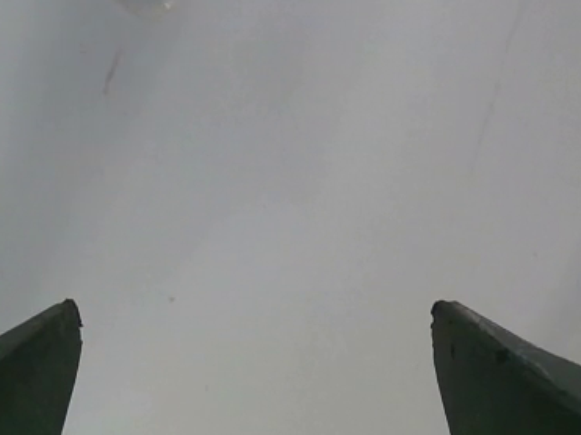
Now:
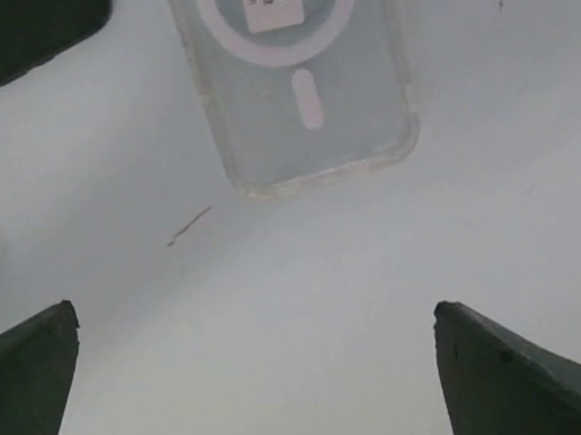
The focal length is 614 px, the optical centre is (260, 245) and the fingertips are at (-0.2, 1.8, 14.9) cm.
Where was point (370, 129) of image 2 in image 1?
out of view
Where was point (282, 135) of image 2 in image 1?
out of view
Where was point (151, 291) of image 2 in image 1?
[107, 142]
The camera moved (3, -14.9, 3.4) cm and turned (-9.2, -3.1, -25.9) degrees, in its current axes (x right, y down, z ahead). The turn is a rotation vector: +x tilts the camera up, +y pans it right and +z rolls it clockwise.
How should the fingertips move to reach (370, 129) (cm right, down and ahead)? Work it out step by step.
In image 1: out of view, so can't triangulate
Estimated depth: about 23.8 cm
Right of the camera = (x - centre x) * depth / focal length = (370 - 260) * 23.8 / 614 = 4.3 cm
Down from the camera = (y - centre y) * depth / focal length = (129 - 245) * 23.8 / 614 = -4.5 cm
From the fingertips = (right, down, depth) - fingertips = (4.3, -4.5, 23.8) - (-0.2, 1.8, 14.9) = (4.5, -6.3, 8.9) cm
Is that point where the fingertips would close? no
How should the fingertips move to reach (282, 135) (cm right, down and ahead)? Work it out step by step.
In image 1: out of view, so can't triangulate
Estimated depth: about 24.0 cm
Right of the camera = (x - centre x) * depth / focal length = (282 - 260) * 24.0 / 614 = 0.9 cm
Down from the camera = (y - centre y) * depth / focal length = (135 - 245) * 24.0 / 614 = -4.3 cm
From the fingertips = (right, down, depth) - fingertips = (0.9, -4.3, 24.0) - (-0.2, 1.8, 14.9) = (1.1, -6.1, 9.1) cm
Is that point where the fingertips would close? no
